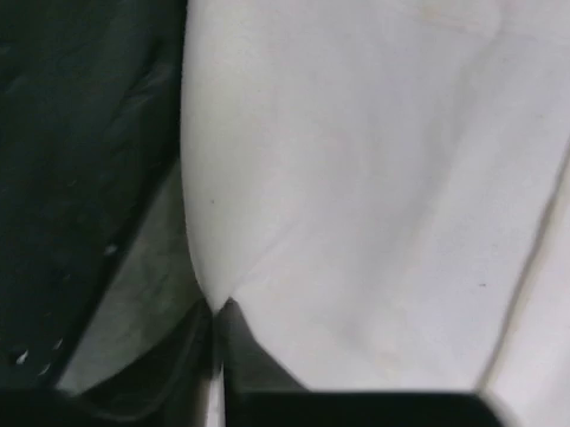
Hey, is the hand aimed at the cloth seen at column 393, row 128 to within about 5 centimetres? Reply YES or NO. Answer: NO
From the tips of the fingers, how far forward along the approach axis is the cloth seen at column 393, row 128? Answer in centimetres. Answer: 6.7
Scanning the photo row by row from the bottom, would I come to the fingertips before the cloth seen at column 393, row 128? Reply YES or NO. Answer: YES
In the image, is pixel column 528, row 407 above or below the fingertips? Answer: below
